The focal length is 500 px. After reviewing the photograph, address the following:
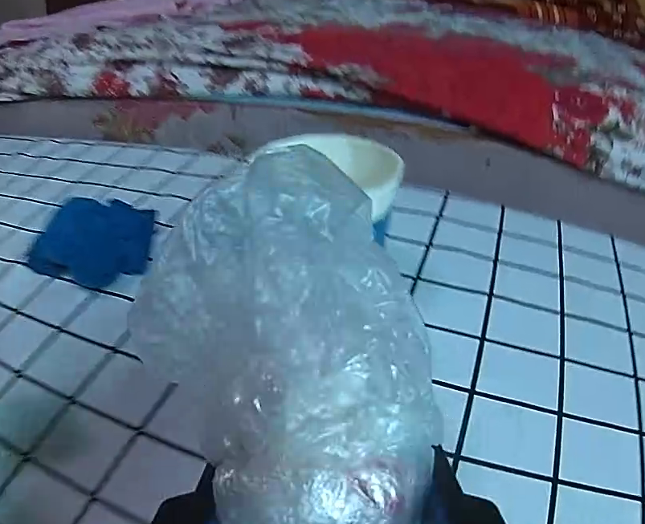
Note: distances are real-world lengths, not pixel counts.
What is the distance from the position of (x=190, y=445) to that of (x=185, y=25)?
1.757 ft

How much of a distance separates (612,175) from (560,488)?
30.1 centimetres

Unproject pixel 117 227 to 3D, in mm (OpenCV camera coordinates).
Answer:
(-124, -24, 284)

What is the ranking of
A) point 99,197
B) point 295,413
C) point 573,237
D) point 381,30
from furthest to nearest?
1. point 381,30
2. point 99,197
3. point 573,237
4. point 295,413

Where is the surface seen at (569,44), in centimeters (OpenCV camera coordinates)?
(38.2, -35.5, 65.5)

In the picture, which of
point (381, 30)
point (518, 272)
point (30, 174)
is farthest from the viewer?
point (381, 30)

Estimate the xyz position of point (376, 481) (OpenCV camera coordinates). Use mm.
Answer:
(11, 43, 90)

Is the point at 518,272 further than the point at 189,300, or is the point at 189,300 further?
the point at 518,272

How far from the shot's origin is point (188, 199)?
14.99 inches

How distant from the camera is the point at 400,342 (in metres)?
0.11

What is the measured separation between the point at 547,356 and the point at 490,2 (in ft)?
3.53

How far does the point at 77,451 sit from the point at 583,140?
432 mm

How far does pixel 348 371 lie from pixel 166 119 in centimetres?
49.5

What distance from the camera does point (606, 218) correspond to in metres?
0.39

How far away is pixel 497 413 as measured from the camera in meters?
0.21

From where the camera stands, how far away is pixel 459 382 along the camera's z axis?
22.8 centimetres

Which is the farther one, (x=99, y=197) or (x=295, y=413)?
(x=99, y=197)

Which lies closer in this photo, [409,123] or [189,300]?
[189,300]

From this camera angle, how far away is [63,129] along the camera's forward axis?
568mm

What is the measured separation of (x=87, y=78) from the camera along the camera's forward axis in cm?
53.1

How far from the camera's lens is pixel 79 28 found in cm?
67.7

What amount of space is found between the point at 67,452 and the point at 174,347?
5.60 inches

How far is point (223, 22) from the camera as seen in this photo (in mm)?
563
